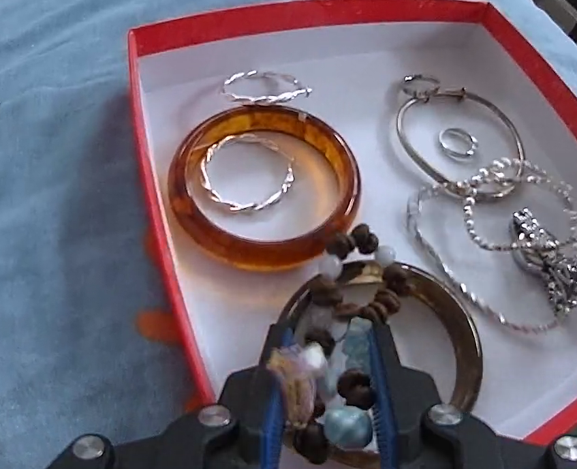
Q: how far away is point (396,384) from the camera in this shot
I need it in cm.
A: About 8.8 cm
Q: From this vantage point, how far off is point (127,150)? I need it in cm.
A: About 16.3 cm
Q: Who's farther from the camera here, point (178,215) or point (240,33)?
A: Point (240,33)
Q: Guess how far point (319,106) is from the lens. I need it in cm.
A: About 19.1 cm
